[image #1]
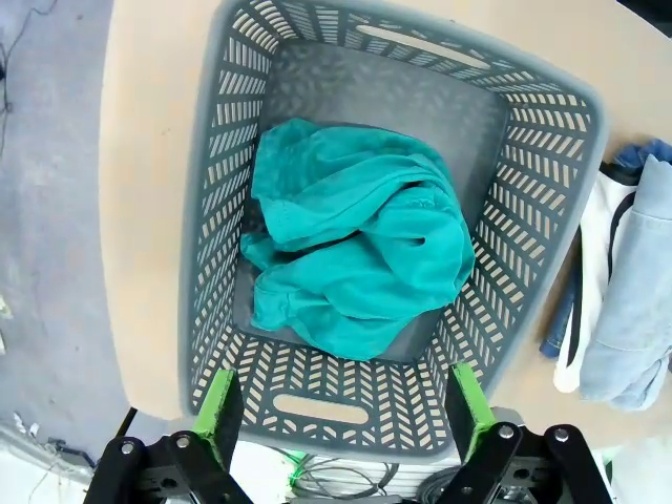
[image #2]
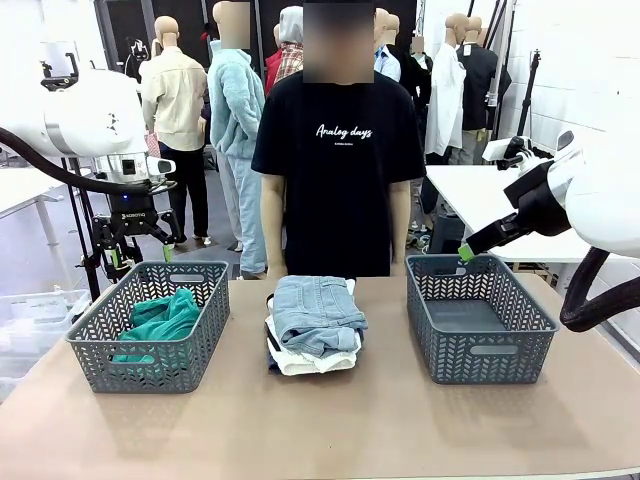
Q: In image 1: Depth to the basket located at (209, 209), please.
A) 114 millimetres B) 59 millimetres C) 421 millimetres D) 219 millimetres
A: D) 219 millimetres
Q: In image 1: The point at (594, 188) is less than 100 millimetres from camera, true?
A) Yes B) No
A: B) No
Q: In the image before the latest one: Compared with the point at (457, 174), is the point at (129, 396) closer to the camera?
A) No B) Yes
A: A) No
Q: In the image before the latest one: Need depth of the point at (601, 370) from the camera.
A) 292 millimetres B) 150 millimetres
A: A) 292 millimetres
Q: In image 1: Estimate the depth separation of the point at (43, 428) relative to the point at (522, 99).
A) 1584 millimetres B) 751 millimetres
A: A) 1584 millimetres
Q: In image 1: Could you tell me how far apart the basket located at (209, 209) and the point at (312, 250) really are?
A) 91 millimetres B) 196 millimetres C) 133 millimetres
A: A) 91 millimetres
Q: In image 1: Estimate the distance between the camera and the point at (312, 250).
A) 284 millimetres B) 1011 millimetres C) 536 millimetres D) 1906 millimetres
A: A) 284 millimetres
